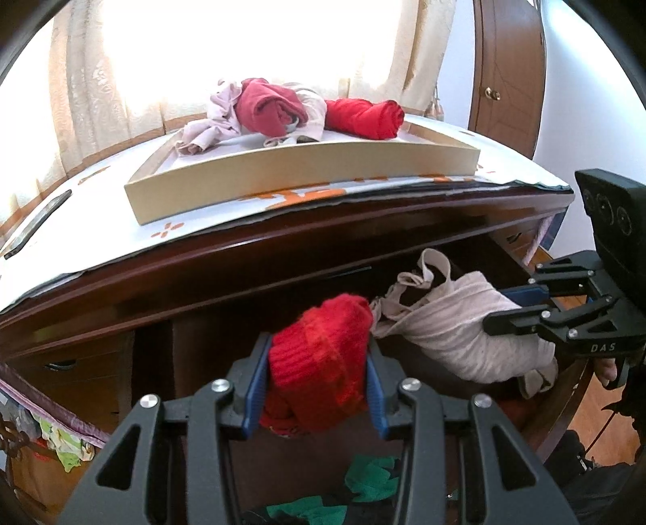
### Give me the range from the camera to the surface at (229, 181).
0.135 meters

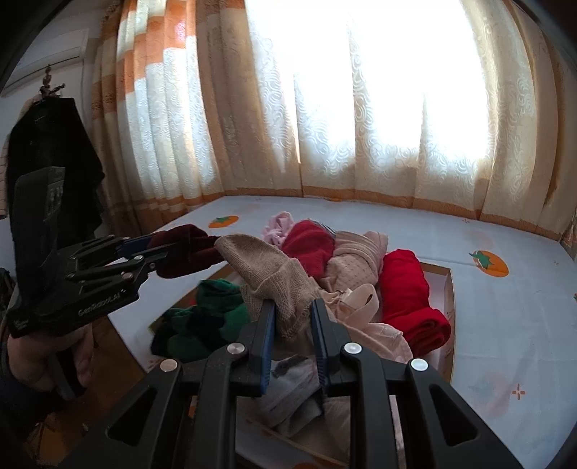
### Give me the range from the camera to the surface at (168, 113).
0.699 meters

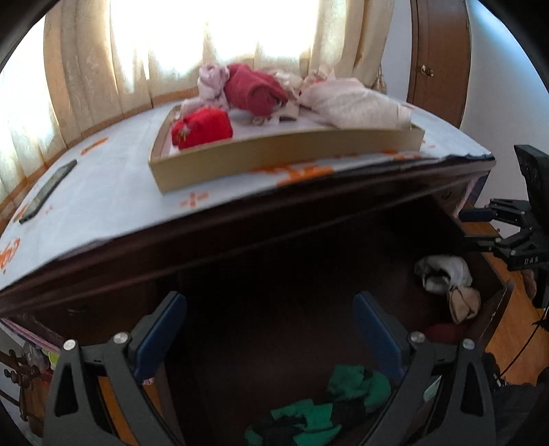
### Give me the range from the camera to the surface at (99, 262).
0.116 meters

